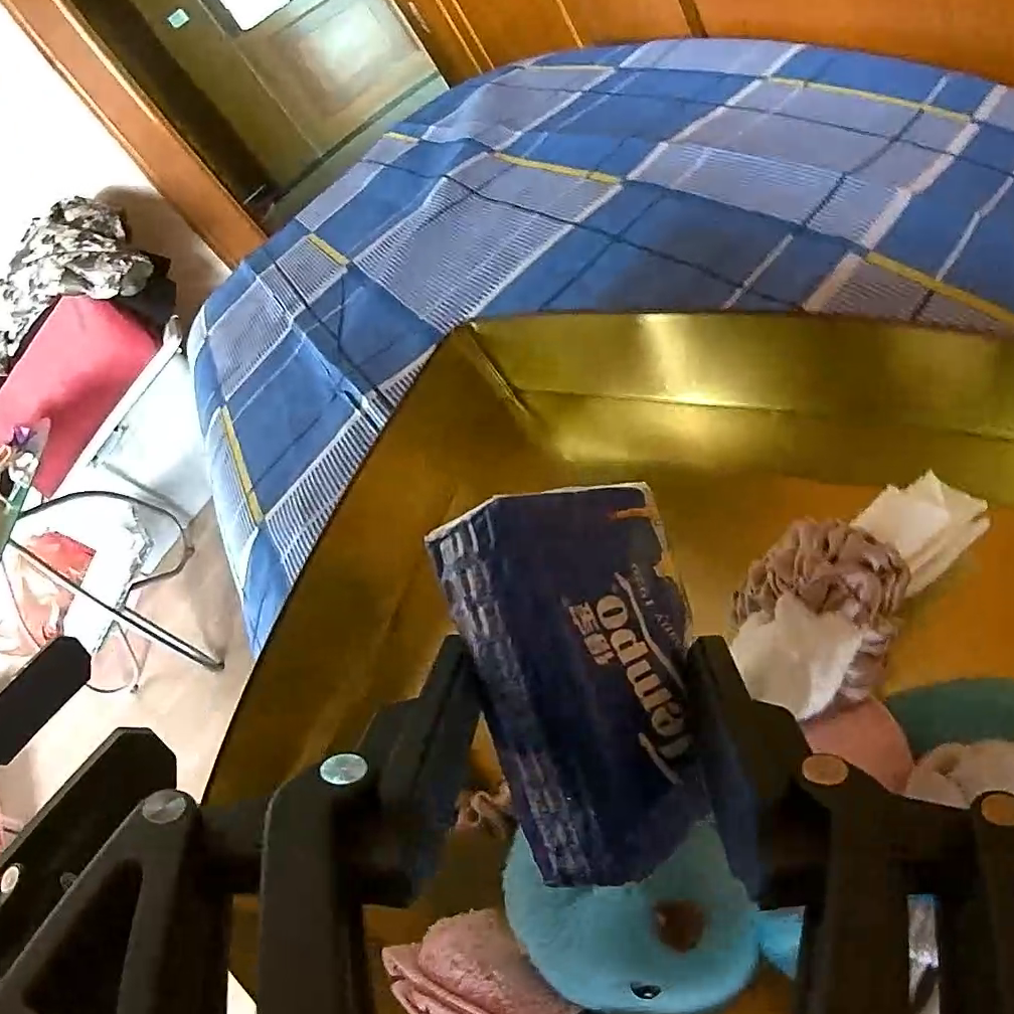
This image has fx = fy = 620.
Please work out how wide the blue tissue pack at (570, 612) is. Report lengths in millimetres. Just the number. 39
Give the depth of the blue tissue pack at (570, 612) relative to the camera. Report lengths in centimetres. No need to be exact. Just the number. 10
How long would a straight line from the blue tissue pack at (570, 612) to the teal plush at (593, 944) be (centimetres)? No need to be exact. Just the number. 9
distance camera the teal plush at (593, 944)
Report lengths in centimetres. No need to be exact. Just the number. 12
